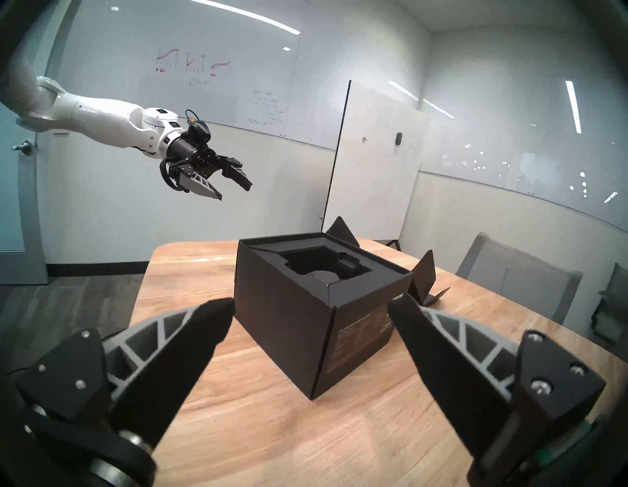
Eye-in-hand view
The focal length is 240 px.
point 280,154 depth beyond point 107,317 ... 3ft.
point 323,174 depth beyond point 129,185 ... 3ft.
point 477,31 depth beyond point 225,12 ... 2ft.
